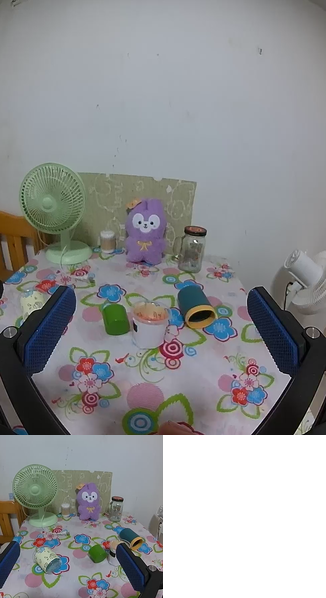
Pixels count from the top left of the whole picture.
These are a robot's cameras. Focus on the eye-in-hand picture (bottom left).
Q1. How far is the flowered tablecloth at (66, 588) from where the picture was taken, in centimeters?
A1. 27.4 cm

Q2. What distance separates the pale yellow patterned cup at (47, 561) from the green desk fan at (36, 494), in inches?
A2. 11.8 in

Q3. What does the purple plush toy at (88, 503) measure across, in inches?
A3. 5.3 in

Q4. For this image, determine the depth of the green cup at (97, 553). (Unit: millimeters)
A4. 355 mm

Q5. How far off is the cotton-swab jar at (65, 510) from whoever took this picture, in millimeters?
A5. 715 mm

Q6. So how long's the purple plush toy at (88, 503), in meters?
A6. 0.221 m

